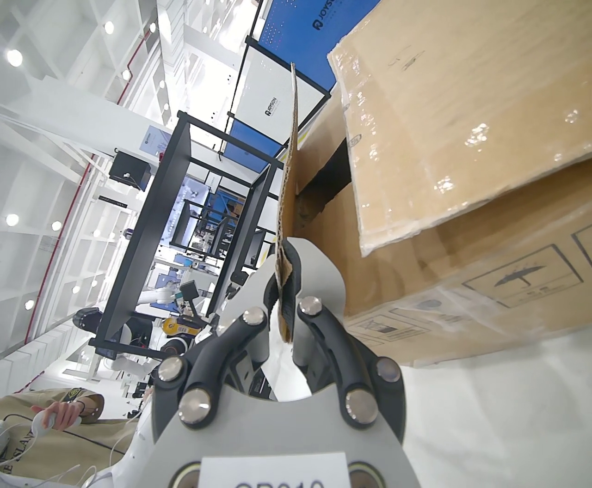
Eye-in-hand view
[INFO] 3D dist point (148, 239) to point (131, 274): 0.4 feet
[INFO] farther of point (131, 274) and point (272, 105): Point (272, 105)
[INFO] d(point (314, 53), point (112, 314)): 9.2 feet
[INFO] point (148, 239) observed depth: 2.5 feet
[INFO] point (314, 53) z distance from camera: 7.1 feet
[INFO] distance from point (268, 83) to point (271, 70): 0.7 feet
